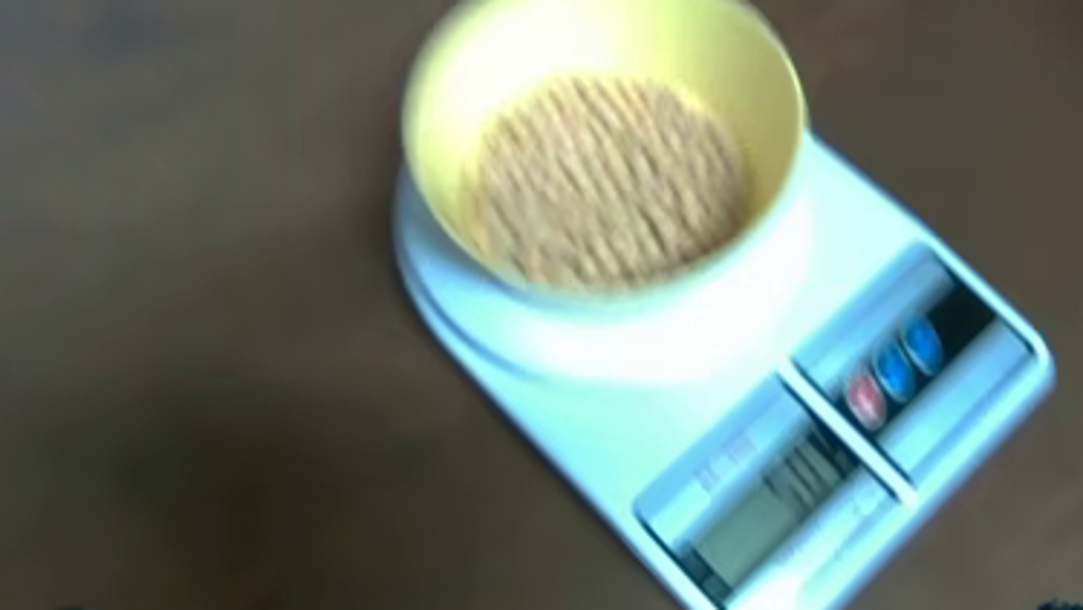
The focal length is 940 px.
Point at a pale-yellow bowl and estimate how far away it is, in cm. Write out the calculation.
Position in the image: (593, 10)
Endpoints: (445, 226), (760, 16)
Span in the image = √((760 - 445)² + (226 - 16)²) = 379 px
Actual span ≈ 11.8 cm
Depth = focal length · actual span / span in the image = 940 · 11.8 / 379 = 29.3 cm
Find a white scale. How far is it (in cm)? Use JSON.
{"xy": [766, 411], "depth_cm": 30.5}
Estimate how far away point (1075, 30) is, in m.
0.389
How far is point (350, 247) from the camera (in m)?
0.360
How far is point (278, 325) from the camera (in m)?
0.348
